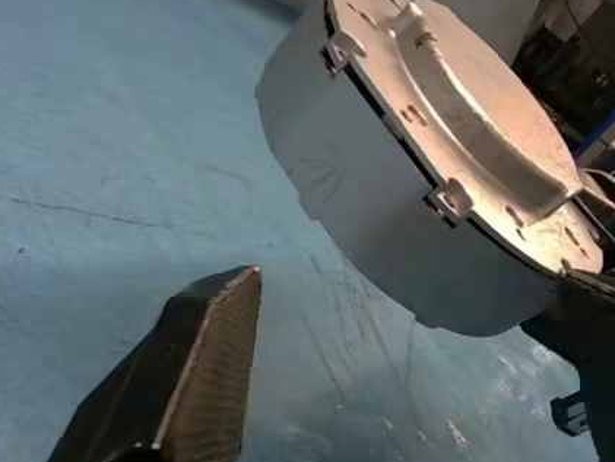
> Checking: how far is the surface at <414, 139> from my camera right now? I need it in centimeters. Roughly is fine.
9 centimeters
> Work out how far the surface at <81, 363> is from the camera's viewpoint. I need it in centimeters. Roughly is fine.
16 centimeters
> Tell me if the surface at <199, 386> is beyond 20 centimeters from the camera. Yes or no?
No
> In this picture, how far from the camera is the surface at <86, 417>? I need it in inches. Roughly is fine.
3 inches
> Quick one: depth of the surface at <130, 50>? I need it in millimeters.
342 millimeters
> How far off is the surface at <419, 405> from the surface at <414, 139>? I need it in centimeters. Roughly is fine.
19 centimeters
